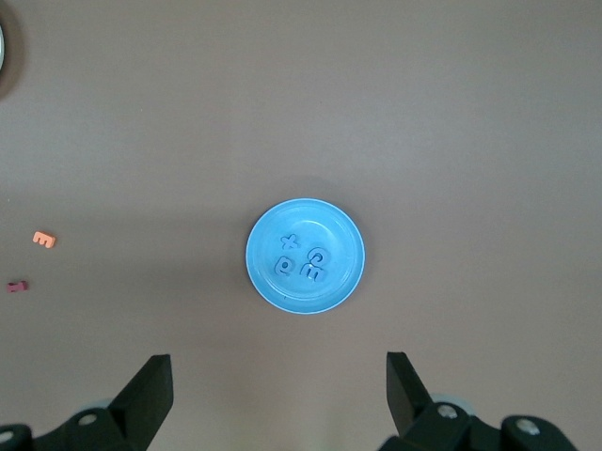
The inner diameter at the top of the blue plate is 184 mm.
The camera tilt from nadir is 8°.
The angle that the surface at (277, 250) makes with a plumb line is 87°.
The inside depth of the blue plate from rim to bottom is 18 mm.
